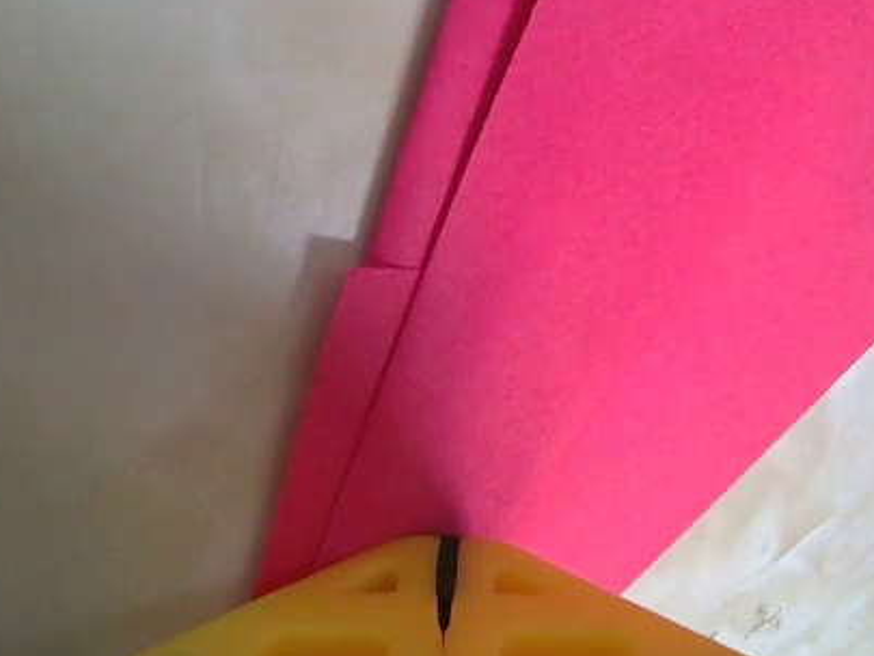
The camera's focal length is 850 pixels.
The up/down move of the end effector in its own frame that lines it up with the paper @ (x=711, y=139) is 4.5 centimetres up.
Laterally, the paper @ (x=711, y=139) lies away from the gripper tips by 2.8 centimetres right.
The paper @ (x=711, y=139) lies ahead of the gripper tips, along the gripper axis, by 1.9 centimetres.
